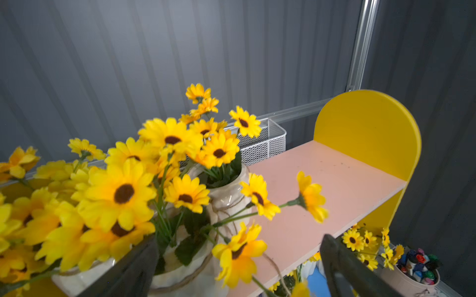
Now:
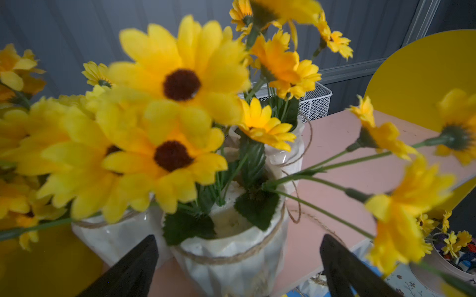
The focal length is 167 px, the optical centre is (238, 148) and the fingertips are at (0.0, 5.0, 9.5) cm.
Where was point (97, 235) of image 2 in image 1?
[73, 281]
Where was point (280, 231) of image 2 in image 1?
[208, 265]
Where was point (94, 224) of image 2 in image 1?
[70, 272]
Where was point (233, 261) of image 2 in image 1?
[171, 289]
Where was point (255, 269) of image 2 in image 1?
[192, 294]
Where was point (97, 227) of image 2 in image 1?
[73, 274]
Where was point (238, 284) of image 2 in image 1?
out of view
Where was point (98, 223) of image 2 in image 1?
[73, 271]
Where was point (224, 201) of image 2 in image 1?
[175, 243]
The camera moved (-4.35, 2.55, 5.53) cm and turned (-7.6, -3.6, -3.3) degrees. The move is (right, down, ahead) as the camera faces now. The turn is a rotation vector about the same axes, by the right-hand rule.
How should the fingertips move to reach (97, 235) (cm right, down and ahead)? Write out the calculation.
Match in image 1: (73, 281)
Lens distortion: small
Corrected for the turn = (73, 281) rotated by (7.6, 3.6, 3.3) degrees = (99, 234)
Parallax in x = 99 - 97 = 2 px, too small to triangulate
Estimated depth ≈ 11.5 cm
Right of the camera ≈ -9.7 cm
Down from the camera ≈ 5.7 cm
From the fingertips = (right, down, depth) - fingertips = (-9.7, 5.7, 11.5) - (0.0, 5.0, 9.5) = (-9.7, 0.7, 2.0) cm
If I closed now, would that point be between the fingertips? no
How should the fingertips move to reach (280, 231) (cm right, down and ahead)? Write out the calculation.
Match in image 1: (208, 265)
Lens distortion: small
Corrected for the turn = (208, 265) rotated by (7.6, 3.6, 3.3) degrees = (215, 232)
Parallax in x = 215 - 280 = -65 px
Pixels from centre = 215 - 238 = -23 px
Depth = (focal length · move right - pixels from centre · move ahead) / parallax = (167 · (-4.35) - (-23) · 5.53) / (-65) = (-726.45 - (-127.19)) / (-65) = -599.26 / (-65) = 9.2 cm
Right of the camera ≈ 2.4 cm
Down from the camera ≈ 4.3 cm
From the fingertips = (right, down, depth) - fingertips = (2.4, 4.3, 9.2) - (0.0, 5.0, 9.5) = (2.4, -0.7, -0.3) cm
If I closed now, would that point be between the fingertips? maybe
